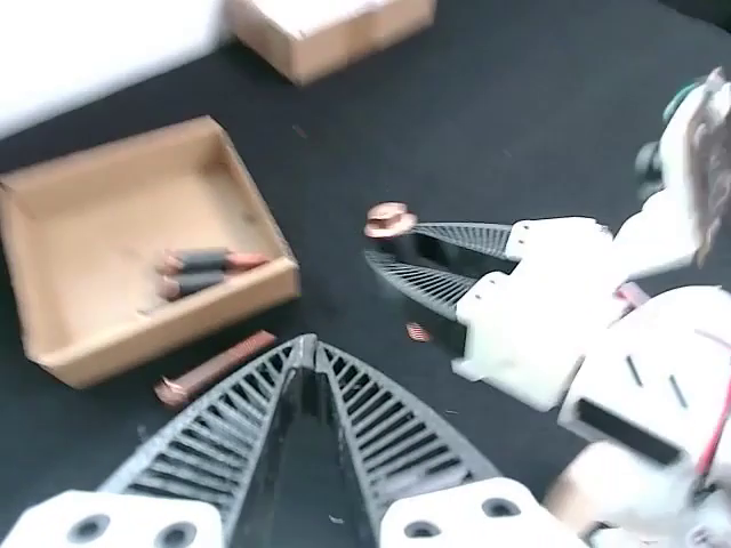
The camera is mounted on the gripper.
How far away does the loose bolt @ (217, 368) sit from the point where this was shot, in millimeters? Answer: 335 mm.
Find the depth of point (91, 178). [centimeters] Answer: 38.3 cm.
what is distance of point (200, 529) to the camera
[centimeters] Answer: 7.0 cm.
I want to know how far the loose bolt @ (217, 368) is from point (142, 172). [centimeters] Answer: 17.3 cm.
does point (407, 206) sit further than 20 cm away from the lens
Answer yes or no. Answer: Yes.
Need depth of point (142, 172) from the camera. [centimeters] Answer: 40.5 cm.
